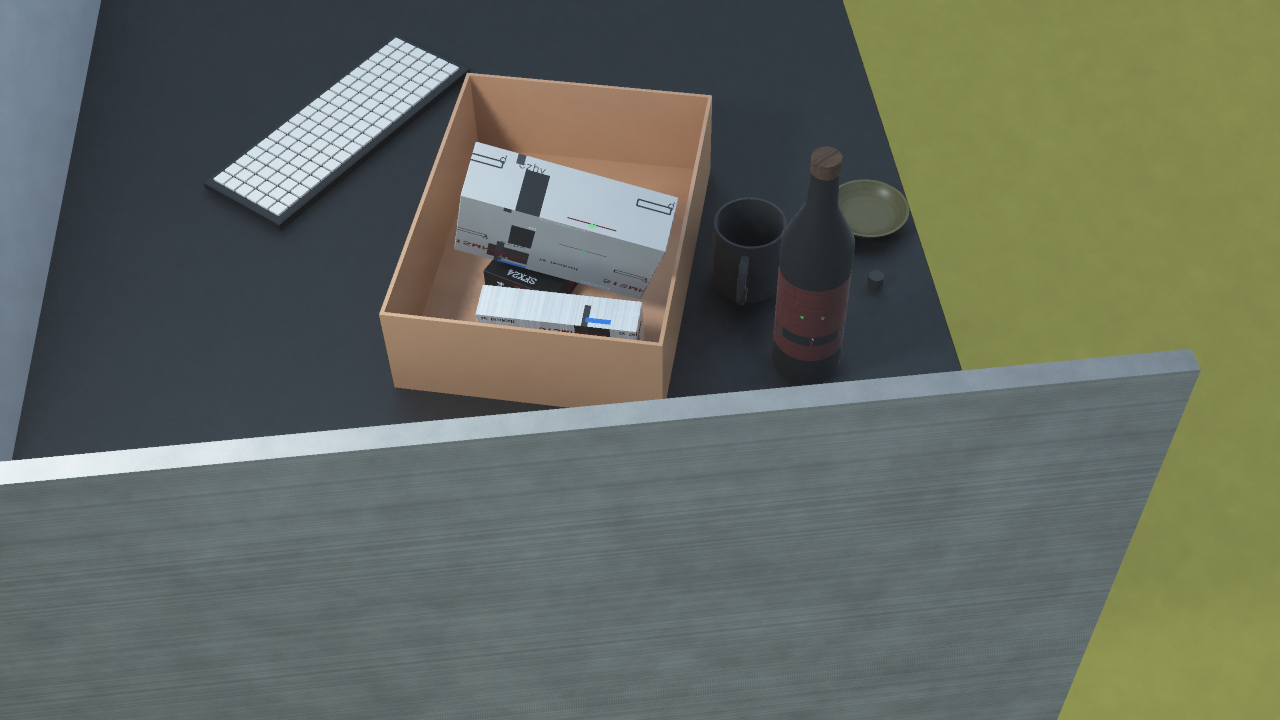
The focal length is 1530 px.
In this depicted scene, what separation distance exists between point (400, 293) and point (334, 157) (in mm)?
337

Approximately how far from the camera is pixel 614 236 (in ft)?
5.072

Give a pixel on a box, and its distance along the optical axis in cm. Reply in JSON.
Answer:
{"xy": [562, 221], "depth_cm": 154.1}

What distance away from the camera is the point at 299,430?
5.445 feet

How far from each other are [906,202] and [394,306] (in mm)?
632

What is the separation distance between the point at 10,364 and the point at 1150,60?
245.3 centimetres

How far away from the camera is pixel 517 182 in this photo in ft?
5.066

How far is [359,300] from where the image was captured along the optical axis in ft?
5.849

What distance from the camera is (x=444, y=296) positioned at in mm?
1781

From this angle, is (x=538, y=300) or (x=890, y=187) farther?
(x=890, y=187)

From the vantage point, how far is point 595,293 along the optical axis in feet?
5.841

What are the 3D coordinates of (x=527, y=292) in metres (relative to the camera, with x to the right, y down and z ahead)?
(-0.120, -0.072, 1.638)

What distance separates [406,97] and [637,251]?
572 millimetres

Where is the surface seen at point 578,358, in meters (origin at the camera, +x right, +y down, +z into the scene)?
(-0.065, -0.002, 1.608)

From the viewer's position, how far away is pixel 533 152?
1.938 m

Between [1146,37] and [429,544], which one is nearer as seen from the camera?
[429,544]

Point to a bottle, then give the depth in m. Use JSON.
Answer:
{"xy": [814, 279], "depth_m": 1.563}

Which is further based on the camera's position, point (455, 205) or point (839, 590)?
point (455, 205)

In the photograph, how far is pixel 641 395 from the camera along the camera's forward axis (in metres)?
1.638
